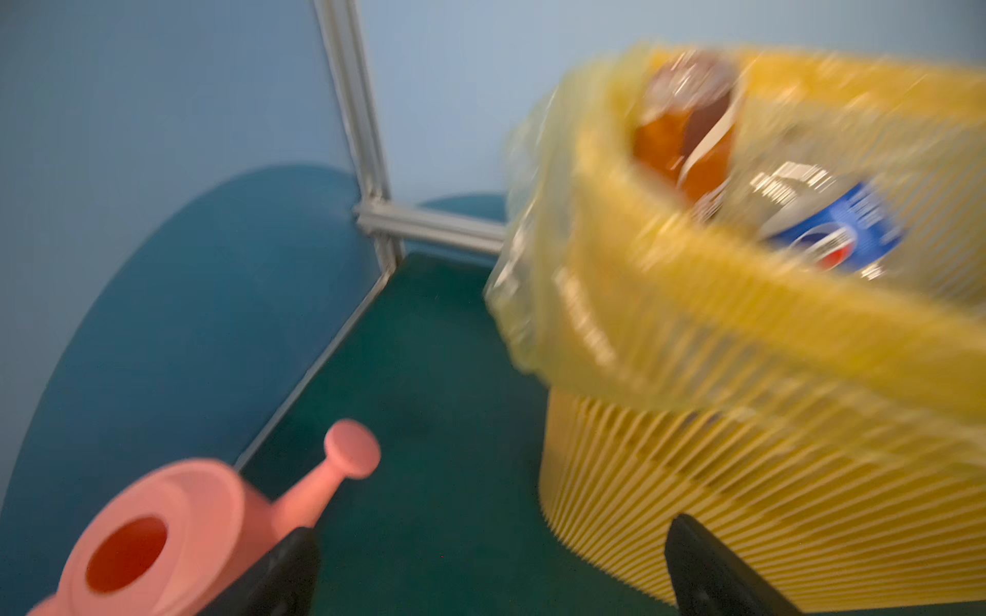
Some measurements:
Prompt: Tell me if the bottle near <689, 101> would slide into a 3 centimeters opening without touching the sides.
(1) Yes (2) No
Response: 2

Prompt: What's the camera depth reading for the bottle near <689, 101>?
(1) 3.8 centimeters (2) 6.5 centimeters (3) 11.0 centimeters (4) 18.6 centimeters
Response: 4

